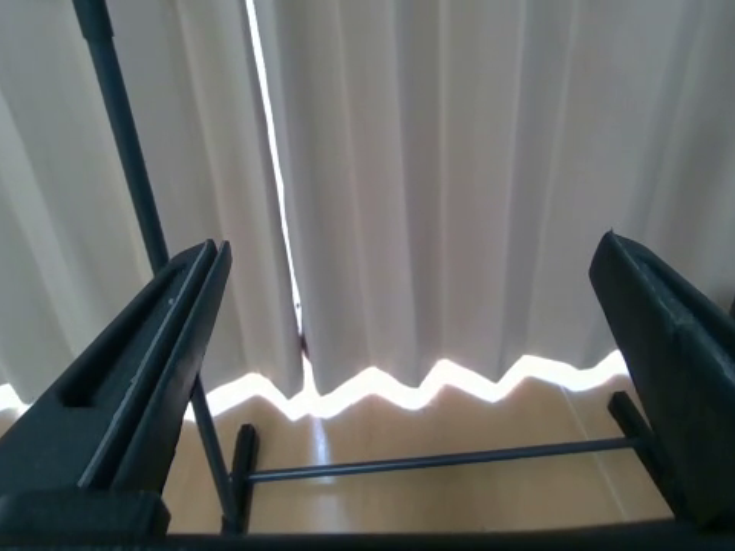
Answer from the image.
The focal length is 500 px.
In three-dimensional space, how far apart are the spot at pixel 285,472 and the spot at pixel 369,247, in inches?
Estimated: 17.1 in.
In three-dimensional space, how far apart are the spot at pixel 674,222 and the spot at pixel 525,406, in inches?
Estimated: 17.4 in.
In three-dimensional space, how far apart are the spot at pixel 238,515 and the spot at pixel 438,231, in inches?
Estimated: 22.9 in.
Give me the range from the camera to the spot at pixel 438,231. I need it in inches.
Somewhere near 35.5 in.
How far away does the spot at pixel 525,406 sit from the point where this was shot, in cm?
Looks like 103.3 cm.
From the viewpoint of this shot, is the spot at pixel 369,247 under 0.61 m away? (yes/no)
No.
